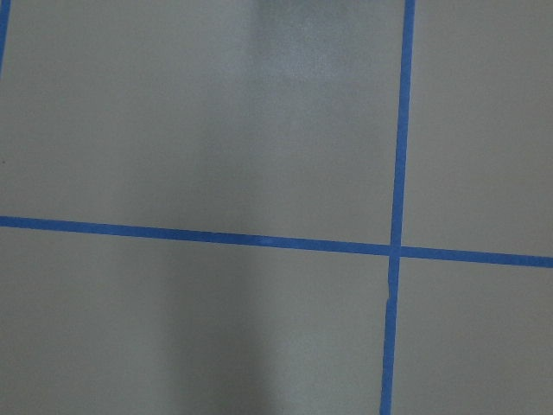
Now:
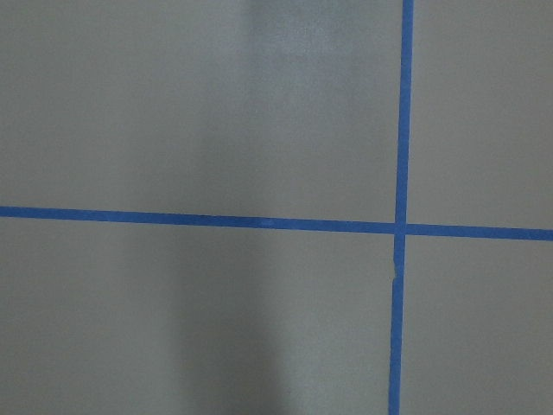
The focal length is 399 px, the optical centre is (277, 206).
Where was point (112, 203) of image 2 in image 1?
[115, 217]
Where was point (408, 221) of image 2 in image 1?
[403, 244]
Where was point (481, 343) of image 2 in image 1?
[470, 365]
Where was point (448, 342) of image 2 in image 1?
[438, 363]
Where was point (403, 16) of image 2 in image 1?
[402, 47]
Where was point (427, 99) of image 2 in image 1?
[423, 127]
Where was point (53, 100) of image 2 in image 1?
[61, 114]
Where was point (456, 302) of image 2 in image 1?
[447, 324]
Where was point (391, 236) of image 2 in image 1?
[386, 258]
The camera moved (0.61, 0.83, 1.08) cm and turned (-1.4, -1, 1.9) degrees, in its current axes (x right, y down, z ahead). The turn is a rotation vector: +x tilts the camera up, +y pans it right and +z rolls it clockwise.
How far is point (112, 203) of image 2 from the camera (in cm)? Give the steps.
Match in image 1: (115, 217)
Lens distortion: small
With the camera's turn undone = (115, 217) rotated by (1.4, 1, -1.9) degrees = (123, 212)
Disparity in x = 123 - 112 = 11 px
Pixels from centre = 123 - 277 = -154 px
Depth = (focal length * move right - pixels from centre * move ahead) / disparity = (399 * 0.61 - (-154) * 1.08) / 11 = (243.39 - (-166.32)) / 11 = 409.71 / 11 = 37.2 cm
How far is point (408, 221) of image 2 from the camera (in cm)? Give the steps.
Match in image 1: (403, 244)
Lens distortion: small
With the camera's turn undone = (403, 244) rotated by (1.4, 1, -1.9) degrees = (411, 230)
Disparity in y = 230 - 221 = 9 px, too small to triangulate
Depth by eye ≈ 36.3 cm
